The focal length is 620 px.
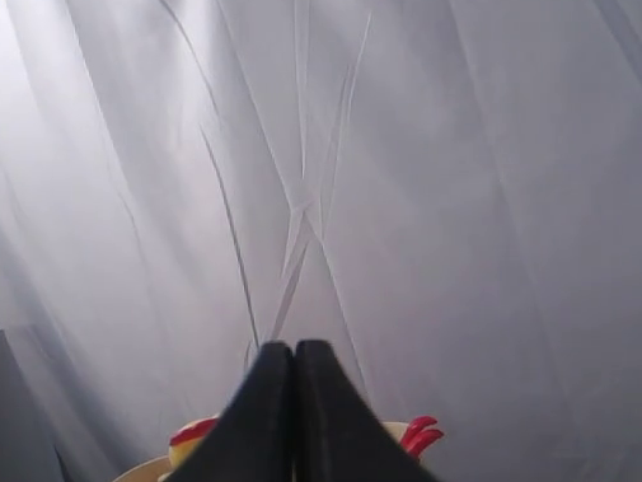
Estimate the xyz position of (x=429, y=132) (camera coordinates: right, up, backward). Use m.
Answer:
(0.137, 0.138, -0.799)

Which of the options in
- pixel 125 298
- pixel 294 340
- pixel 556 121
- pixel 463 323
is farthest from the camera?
pixel 125 298

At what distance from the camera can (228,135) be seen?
2.897 feet

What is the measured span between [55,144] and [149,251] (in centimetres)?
25.0

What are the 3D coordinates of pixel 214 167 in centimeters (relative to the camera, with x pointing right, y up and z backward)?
(-15.5, 10.7, -89.7)

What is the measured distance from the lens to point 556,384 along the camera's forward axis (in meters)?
0.794

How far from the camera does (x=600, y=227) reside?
75.6cm

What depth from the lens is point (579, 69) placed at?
742mm

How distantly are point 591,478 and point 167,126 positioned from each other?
28.80 inches

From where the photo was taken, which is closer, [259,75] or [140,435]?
[259,75]

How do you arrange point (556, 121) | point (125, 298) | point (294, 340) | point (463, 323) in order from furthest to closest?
point (125, 298) → point (294, 340) → point (463, 323) → point (556, 121)

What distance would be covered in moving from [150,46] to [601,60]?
606 mm

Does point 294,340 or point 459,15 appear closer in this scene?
point 459,15

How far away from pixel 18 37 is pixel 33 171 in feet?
0.722

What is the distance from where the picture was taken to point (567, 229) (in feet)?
2.517

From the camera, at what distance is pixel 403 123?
31.73 inches

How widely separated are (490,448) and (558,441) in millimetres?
83

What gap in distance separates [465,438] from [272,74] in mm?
546

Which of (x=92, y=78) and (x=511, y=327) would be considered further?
(x=92, y=78)

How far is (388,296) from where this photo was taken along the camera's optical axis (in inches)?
33.11

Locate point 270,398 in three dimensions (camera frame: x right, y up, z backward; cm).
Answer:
(-0.8, -2.3, -9.3)

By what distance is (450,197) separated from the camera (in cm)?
80.1

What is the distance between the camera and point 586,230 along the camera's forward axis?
761 mm
